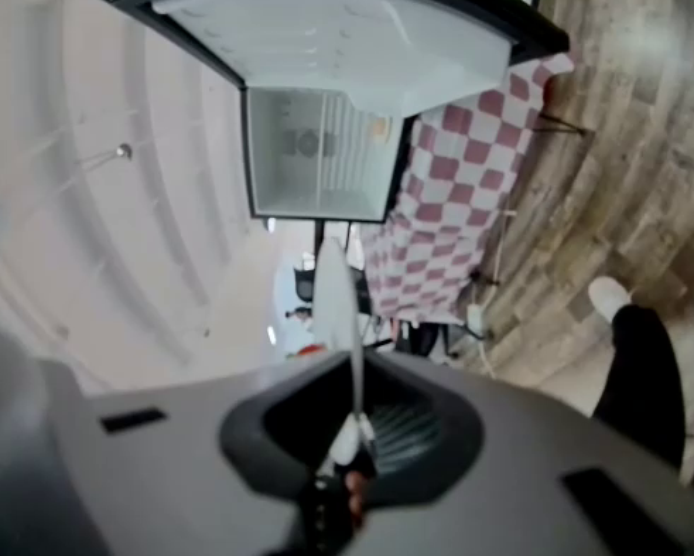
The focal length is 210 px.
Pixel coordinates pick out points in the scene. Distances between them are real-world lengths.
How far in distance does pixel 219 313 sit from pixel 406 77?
460.4 centimetres

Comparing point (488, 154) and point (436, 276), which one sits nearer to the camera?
point (488, 154)

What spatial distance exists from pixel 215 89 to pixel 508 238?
393.6 centimetres

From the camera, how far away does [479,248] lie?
2.292 ft

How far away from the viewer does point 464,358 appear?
131.8 centimetres

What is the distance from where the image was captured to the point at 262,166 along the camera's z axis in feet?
1.915

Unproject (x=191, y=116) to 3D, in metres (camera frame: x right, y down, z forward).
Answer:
(-2.379, -2.314, 2.220)

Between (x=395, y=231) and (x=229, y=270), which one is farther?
(x=229, y=270)

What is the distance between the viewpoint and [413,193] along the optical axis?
0.540m

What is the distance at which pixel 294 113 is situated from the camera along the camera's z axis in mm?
581

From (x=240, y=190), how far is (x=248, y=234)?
891mm

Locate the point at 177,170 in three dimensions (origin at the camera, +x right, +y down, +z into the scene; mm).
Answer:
(-2742, -1619, 2608)

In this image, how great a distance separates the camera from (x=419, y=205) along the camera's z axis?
1.811 ft

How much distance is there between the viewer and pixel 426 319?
0.944m

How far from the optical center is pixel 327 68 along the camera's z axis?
0.858 ft

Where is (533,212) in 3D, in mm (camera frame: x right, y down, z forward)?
(892, -284, 776)

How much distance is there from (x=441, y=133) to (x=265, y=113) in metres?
0.512

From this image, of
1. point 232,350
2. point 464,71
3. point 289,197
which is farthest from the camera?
point 232,350

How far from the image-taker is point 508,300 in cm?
97.5

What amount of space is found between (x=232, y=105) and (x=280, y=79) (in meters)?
3.344

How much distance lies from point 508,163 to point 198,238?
4361 millimetres

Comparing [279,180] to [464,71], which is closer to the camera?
[464,71]

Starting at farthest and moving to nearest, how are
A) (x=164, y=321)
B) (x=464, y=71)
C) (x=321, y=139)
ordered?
(x=164, y=321) → (x=321, y=139) → (x=464, y=71)
